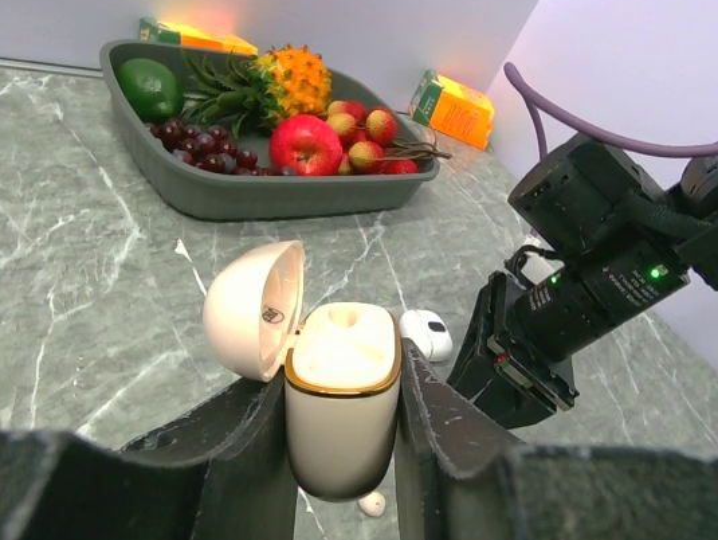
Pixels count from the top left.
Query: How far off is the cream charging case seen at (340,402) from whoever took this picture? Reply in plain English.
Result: Its depth is about 9.7 centimetres.
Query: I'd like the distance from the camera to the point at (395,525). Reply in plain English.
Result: I'd say 34.5 centimetres.
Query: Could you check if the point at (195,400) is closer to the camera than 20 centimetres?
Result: No
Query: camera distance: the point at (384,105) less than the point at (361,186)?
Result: No
